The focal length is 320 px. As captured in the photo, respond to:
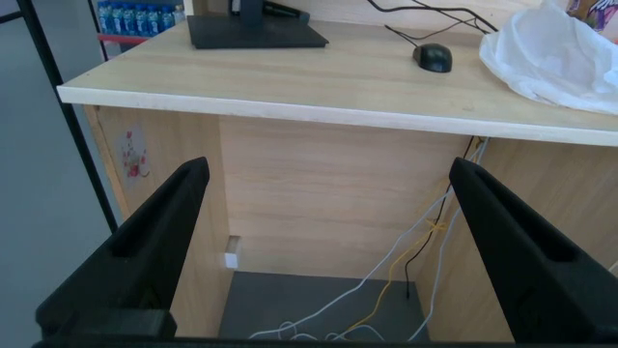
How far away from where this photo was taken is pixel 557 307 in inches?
2.89

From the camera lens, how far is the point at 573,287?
7.2 cm

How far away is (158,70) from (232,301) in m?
0.94

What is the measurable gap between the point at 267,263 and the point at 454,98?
98.8cm

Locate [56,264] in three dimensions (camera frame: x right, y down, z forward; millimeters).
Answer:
(-985, 333, 1227)

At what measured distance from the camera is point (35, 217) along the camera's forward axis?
4.285ft

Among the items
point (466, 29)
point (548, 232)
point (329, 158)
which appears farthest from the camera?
point (329, 158)

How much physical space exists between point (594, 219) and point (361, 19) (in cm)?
59.9

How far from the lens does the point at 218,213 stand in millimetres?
933

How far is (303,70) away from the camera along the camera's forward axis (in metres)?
0.44

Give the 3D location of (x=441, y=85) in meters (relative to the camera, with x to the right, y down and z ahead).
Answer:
(0.187, -0.130, 0.432)

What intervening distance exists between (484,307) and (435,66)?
2.229 ft

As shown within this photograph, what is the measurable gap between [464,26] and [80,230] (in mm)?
1560

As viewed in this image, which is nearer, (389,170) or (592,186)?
(592,186)

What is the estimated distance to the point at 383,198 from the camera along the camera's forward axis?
3.282ft

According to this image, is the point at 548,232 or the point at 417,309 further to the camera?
the point at 417,309

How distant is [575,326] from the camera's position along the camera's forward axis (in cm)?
6.8

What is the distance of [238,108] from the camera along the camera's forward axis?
14.07 inches

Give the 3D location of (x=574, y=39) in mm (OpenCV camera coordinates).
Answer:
(313, -164, 362)

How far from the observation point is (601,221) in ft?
1.75

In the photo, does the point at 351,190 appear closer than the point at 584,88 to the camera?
No

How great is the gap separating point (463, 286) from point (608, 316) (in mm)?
989

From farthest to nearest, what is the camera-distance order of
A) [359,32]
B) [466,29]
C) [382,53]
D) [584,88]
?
[466,29]
[359,32]
[382,53]
[584,88]
